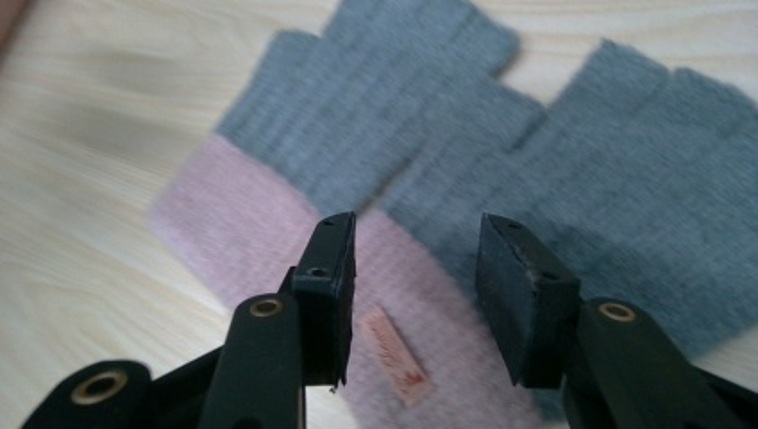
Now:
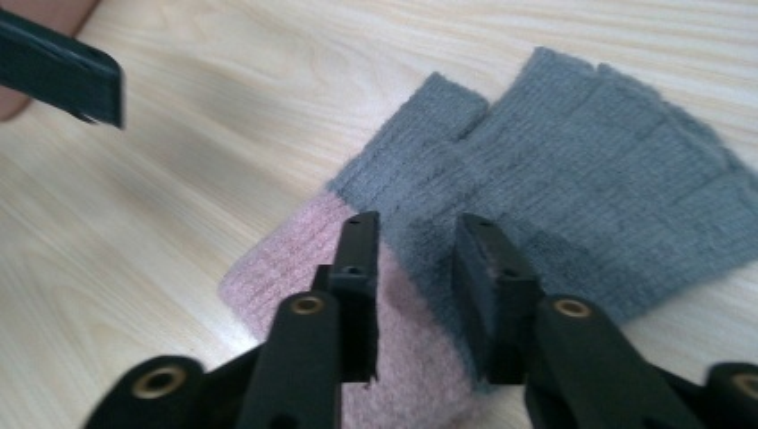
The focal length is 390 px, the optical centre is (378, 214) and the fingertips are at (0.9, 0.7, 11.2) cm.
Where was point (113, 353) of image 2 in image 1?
[47, 303]
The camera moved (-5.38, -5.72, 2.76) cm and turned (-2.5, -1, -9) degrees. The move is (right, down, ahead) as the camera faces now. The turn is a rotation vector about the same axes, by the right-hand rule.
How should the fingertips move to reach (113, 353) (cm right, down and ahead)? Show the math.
Same point in image 1: (47, 303)
Lens distortion: small
With the camera's turn undone = (47, 303) rotated by (2.5, 1, 9) degrees = (52, 233)
Shift in y = 233 - 353 = -120 px
Pixels from centre = 233 - 214 = 19 px
Depth = (focal length · move down - pixels from centre · move ahead) / shift = (390 · (-5.72) - 19 · 2.76) / (-120) = (-2230.8 - 52.44) / (-120) = -2283.24 / (-120) = 19.0 cm
Right of the camera ≈ -13.1 cm
Down from the camera ≈ 6.8 cm
Offset = (right, down, depth) - fingertips = (-13.1, 6.8, 19.0) - (0.9, 0.7, 11.2) = (-14.0, 6.1, 7.8) cm
Between the fingers? no
